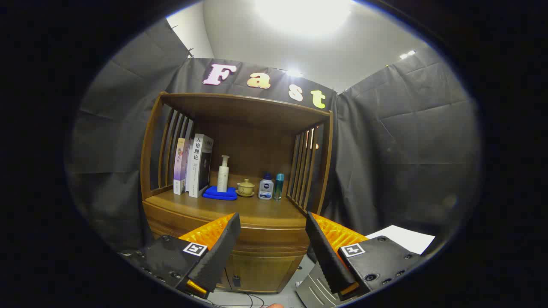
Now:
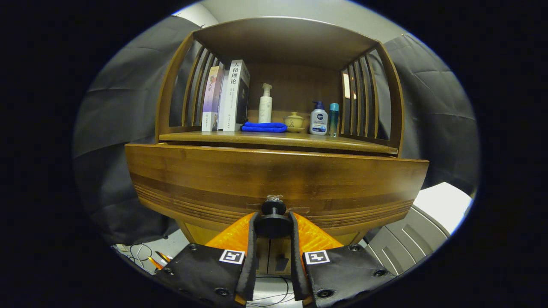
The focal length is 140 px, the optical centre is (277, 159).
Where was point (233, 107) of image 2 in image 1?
[196, 179]
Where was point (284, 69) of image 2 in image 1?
[244, 132]
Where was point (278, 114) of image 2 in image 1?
[235, 178]
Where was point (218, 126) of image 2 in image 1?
[186, 189]
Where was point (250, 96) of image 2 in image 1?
[213, 159]
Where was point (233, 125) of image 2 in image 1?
[196, 192]
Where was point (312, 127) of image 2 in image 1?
[260, 194]
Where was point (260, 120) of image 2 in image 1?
[218, 187]
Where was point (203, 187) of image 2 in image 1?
hidden
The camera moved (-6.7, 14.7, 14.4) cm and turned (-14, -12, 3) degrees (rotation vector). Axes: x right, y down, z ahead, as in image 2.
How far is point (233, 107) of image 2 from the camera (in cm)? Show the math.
Match in image 1: (196, 179)
Lens distortion: too large to triangulate
Depth ≈ 35.6 cm
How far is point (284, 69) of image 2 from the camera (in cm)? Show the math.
Match in image 1: (244, 132)
Lens distortion: too large to triangulate
Depth ≈ 49.3 cm
